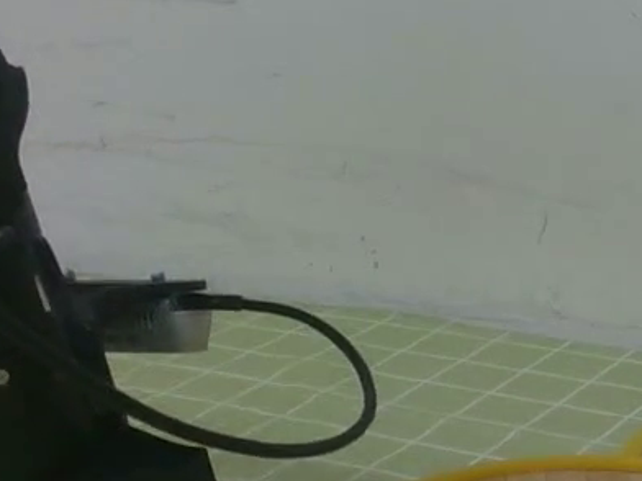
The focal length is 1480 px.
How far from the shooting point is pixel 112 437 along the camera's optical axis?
56.0cm

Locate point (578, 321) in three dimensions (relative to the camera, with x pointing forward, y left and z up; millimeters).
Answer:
(925, -161, -51)

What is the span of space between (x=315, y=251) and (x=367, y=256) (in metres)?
0.05

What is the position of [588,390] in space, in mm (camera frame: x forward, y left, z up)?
(844, -153, -86)

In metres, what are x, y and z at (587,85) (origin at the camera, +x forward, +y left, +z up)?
(0.876, -0.157, 0.093)

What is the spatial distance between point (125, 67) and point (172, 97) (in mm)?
47

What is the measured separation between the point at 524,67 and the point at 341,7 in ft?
0.46

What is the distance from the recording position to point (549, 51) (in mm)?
885

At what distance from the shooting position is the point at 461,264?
0.97 meters

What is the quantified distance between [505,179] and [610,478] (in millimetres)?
356

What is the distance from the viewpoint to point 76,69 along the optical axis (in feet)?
3.78

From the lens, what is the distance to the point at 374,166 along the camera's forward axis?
998 mm

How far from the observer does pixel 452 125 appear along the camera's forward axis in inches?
37.31

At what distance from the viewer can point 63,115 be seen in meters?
1.18

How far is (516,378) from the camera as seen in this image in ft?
2.87

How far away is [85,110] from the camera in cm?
116.1
